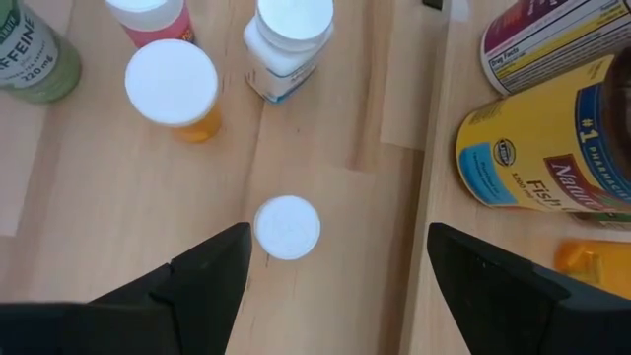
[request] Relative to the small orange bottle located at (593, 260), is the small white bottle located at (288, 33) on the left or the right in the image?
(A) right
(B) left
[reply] B
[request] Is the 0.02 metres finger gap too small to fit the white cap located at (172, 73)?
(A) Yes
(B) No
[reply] A
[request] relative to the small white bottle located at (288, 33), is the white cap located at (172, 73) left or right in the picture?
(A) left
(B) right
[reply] A
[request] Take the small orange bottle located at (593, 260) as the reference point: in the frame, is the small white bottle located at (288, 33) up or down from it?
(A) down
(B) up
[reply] B
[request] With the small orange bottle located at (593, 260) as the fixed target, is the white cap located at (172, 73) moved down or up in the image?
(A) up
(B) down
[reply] B
